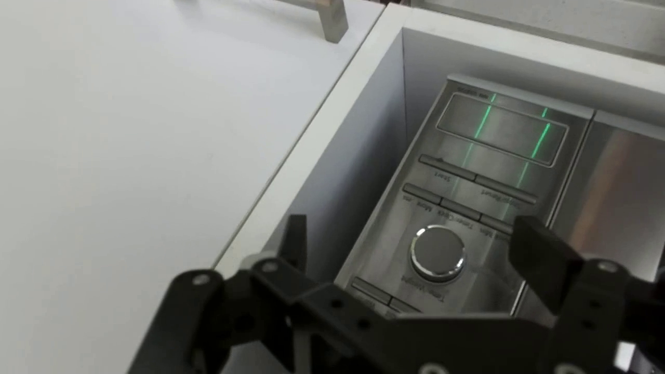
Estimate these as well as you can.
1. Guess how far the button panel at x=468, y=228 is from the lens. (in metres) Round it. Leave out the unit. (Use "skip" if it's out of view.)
0.21
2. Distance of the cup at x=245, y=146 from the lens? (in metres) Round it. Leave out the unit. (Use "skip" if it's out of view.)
skip
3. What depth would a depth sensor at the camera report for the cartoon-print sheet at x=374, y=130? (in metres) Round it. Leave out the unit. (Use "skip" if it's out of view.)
skip
